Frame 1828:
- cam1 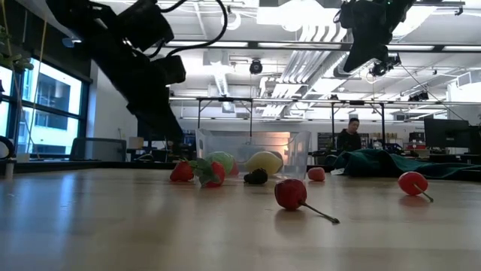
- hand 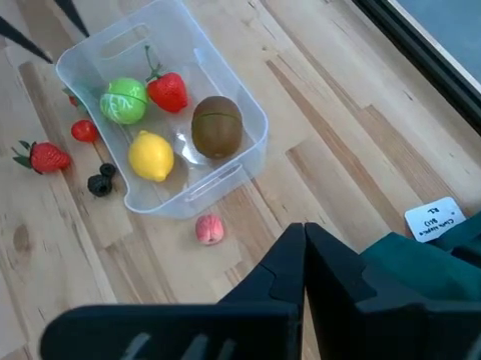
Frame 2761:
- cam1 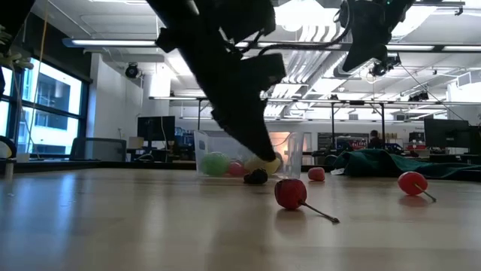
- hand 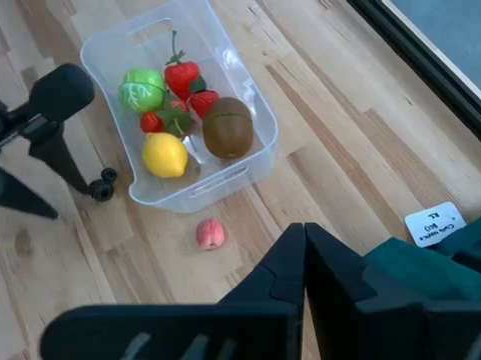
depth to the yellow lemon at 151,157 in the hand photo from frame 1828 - 34.5 centimetres.
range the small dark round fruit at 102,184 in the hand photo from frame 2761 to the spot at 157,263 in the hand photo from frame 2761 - 11.0 centimetres.
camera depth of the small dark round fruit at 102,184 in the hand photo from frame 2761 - 38.0 centimetres.
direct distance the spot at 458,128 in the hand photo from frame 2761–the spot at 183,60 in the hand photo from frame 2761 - 35.1 centimetres.
